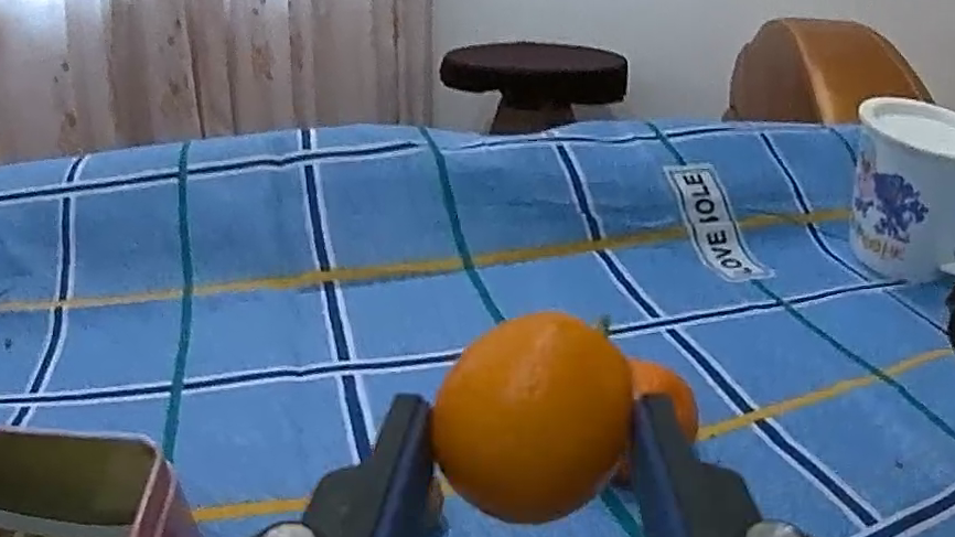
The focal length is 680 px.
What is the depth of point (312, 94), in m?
1.846
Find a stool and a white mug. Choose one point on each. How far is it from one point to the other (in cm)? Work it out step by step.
Stool: pixel (540, 77), depth ≈ 199.7 cm
White mug: pixel (926, 162), depth ≈ 34.1 cm
Gap across the image ≈ 49.4 cm
Depth gap = 199.7 - 34.1 = 165.6 cm
Total distance = sqrt(gap across the image^2 + depth gap^2) = sqrt(49.4^2 + 165.6^2) = 172.8 cm
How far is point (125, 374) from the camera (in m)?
0.267
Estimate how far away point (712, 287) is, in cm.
36.9
